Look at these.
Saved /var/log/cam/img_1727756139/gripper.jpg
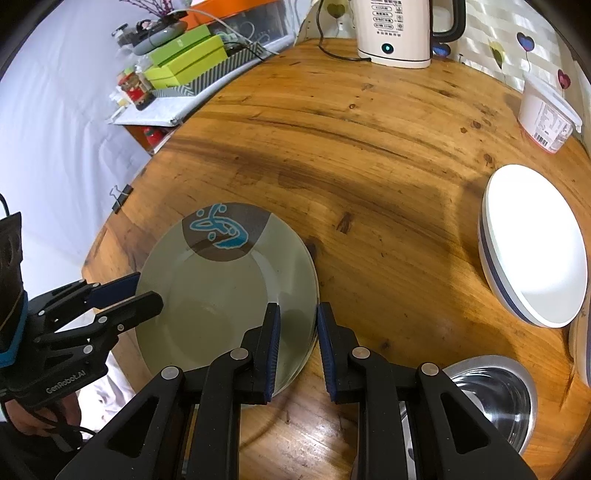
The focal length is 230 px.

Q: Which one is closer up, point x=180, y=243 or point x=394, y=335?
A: point x=394, y=335
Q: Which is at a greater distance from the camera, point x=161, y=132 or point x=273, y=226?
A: point x=161, y=132
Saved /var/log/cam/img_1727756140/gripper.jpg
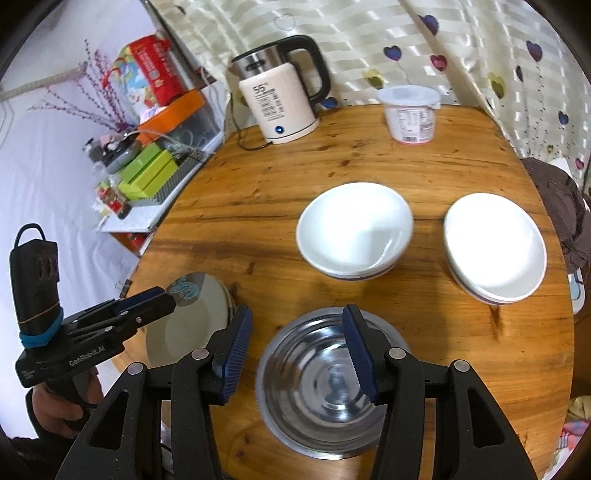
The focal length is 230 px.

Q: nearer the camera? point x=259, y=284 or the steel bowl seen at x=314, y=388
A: the steel bowl seen at x=314, y=388
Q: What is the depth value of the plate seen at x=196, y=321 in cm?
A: approximately 26.4 centimeters
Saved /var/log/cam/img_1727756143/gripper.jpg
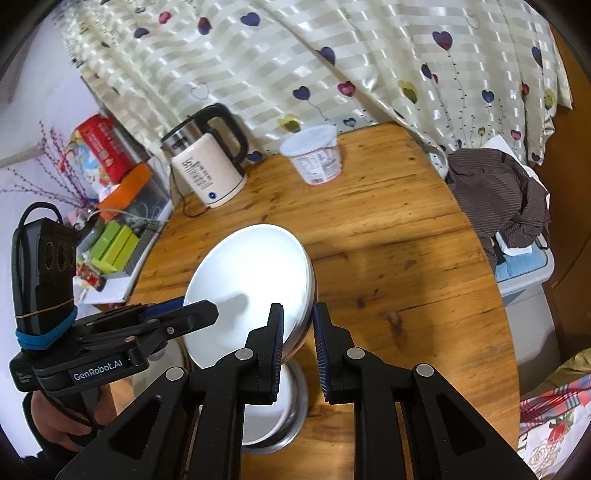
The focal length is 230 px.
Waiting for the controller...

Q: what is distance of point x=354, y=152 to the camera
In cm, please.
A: approximately 47.1 centimeters
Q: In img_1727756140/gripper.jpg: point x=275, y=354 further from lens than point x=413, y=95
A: no
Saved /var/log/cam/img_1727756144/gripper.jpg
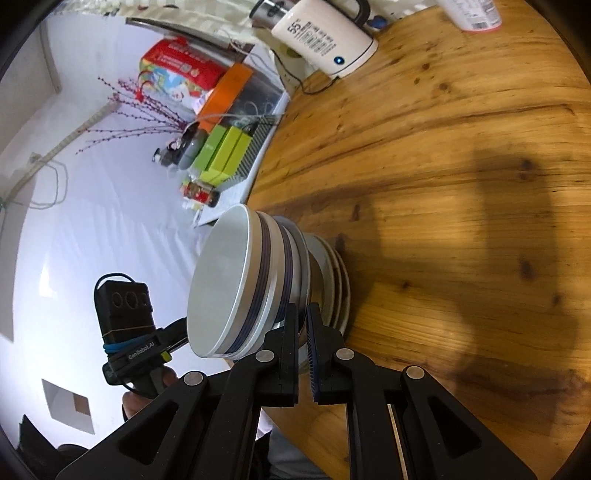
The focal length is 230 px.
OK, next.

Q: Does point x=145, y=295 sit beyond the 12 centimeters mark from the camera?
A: yes
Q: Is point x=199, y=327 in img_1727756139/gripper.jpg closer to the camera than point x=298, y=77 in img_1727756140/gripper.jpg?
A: yes
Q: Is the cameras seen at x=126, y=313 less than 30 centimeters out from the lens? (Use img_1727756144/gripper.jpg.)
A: yes
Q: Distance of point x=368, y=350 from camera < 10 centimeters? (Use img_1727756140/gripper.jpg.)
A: yes
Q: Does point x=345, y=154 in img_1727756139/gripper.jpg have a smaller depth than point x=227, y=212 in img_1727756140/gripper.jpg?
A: yes
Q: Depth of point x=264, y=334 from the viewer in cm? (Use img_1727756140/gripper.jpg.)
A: approximately 24.1 centimeters
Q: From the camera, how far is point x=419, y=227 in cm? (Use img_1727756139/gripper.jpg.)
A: approximately 16.0 centimeters
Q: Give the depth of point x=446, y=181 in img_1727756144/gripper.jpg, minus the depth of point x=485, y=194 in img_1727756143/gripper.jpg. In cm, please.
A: -29.4 centimeters
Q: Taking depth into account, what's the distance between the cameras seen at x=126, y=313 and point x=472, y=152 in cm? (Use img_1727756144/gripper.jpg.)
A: approximately 38.2 centimeters
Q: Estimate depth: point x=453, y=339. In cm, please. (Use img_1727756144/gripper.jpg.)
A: approximately 11.4 centimeters
